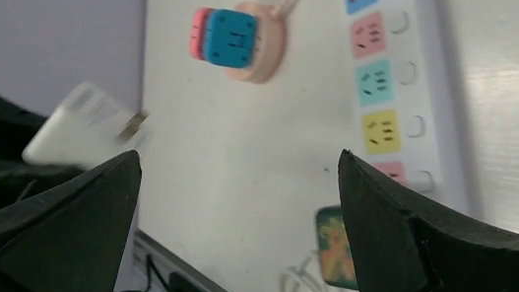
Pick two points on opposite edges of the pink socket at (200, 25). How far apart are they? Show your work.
True size ≈ 6.0 cm
Opposite edges: (195, 57), (204, 8)
Size in the image = sqrt((204 - 195)^2 + (57 - 8)^2) = 50 px
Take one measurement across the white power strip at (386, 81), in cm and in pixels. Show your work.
True size ≈ 7.5 cm
Opposite edges: (353, 87), (446, 72)
Size in the image = sqrt((446 - 353)^2 + (87 - 72)^2) = 94 px
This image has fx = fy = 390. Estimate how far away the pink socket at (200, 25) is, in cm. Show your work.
Distance from the camera = focal length * true size / size in the image = 390 * 6.0 / 50 = 46.8 cm
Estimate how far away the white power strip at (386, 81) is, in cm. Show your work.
Distance from the camera = focal length * true size / size in the image = 390 * 7.5 / 94 = 31.1 cm
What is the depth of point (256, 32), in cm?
46.6
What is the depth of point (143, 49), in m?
0.845
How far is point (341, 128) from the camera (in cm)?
39.1
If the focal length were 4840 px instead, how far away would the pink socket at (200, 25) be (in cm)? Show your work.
Distance from the camera = focal length * true size / size in the image = 4840 * 6.0 / 50 = 580.8 cm
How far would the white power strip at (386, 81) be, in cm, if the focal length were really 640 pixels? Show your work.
Distance from the camera = focal length * true size / size in the image = 640 * 7.5 / 94 = 51.1 cm
